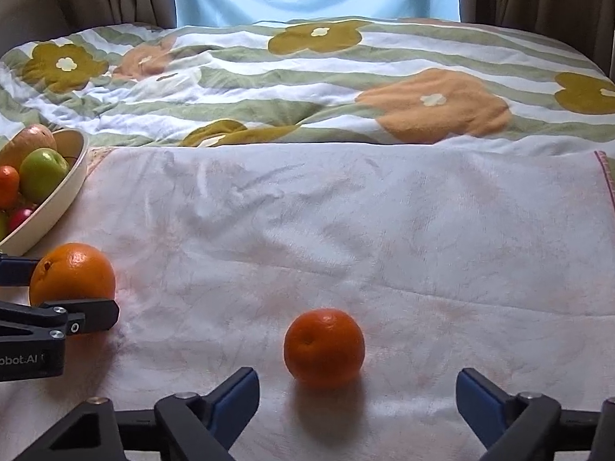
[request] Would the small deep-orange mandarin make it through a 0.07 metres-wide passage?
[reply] Yes.
